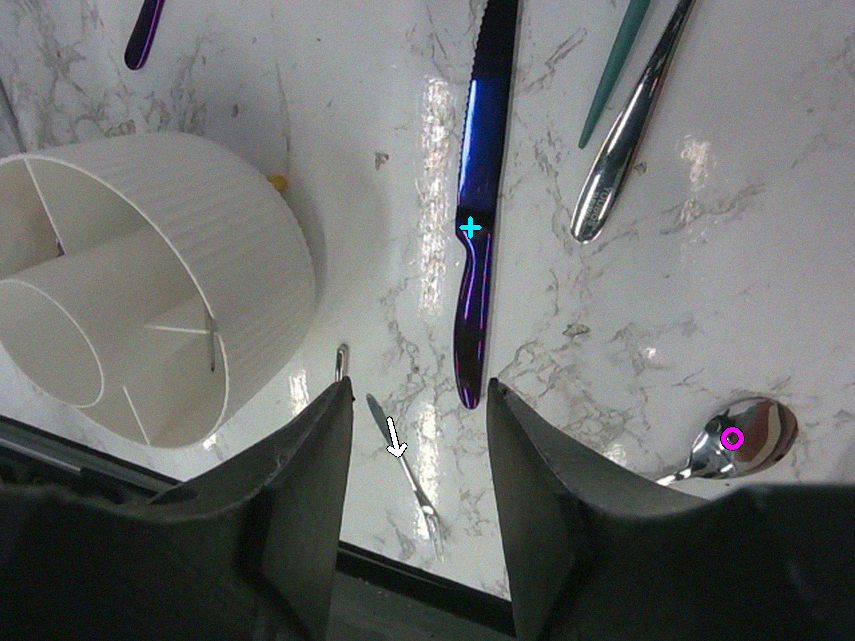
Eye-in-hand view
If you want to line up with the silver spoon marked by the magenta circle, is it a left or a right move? Right
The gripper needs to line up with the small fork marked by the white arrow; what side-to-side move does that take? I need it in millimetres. Left: 15 mm
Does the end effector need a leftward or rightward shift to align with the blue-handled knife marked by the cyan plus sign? Right
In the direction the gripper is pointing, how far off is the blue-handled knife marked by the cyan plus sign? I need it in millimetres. ~115 mm
